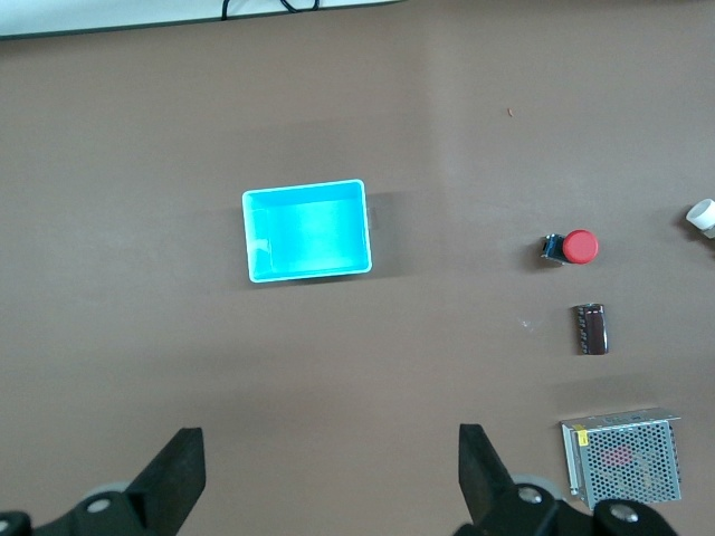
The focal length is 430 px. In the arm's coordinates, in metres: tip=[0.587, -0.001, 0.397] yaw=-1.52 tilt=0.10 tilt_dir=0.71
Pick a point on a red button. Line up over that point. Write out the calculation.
Red button: pixel (579, 242)
Spot straight below the gripper: (373, 317)
Gap right in the image ≈ 0.234 m
Gap up in the image ≈ 0.088 m
Image right, in the arm's axes = (cos(yaw), sin(yaw)) = (cos(-1.52), sin(-1.52)) = (0.051, -0.999)
Image up, in the arm's axes = (-sin(yaw), cos(yaw)) = (0.999, 0.051)
Move = gap right × image right + gap up × image up = 0.234 × (0.051, -0.999) + 0.088 × (0.999, 0.051) = (0.100, -0.229) m
Goal = tip + move = (0.587, -0.001) + (0.100, -0.229) = (0.687, -0.230) m
Distance to move = √(0.100² + (-0.229)²) = 0.250 m
Already lined up (within 0.02 m)? 0.250 ≥ 0.02, so no
